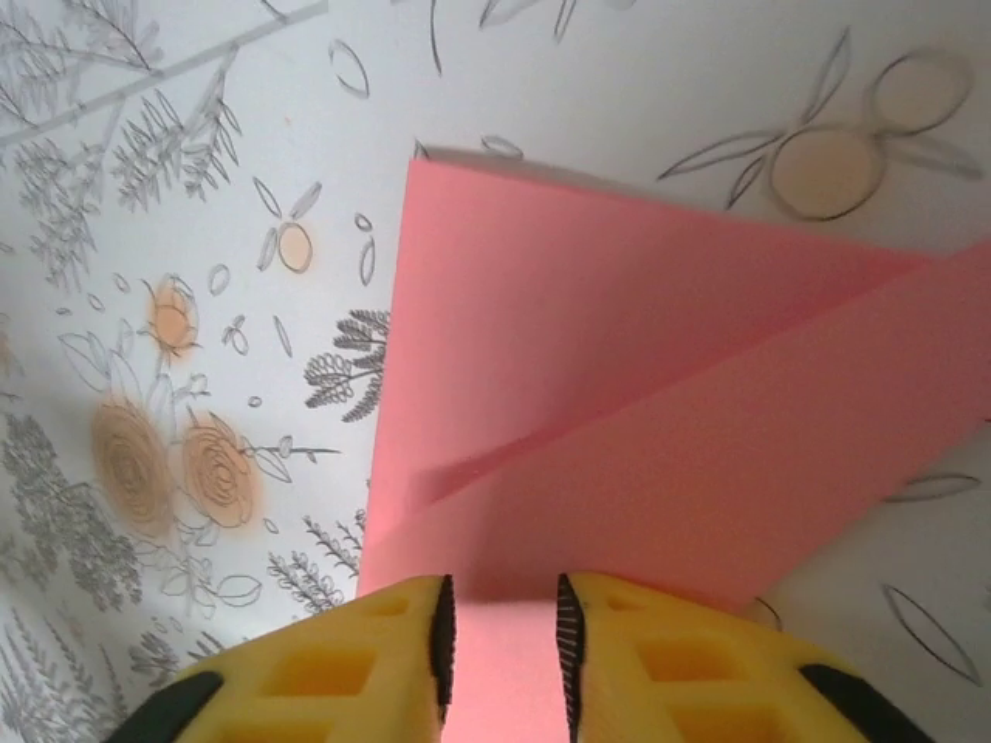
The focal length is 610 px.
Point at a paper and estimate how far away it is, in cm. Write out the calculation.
Location: (652, 393)
Edges: (386, 375), (942, 451)
Apparent size = √((942 − 386)² + (451 − 375)²) = 561 px
True size ≈ 8.1 cm
Distance = focal length × true size / apparent size = 610 × 8.1 / 561 = 8.8 cm
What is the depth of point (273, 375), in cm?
12.7
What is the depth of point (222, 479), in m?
0.15
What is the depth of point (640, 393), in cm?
8.4
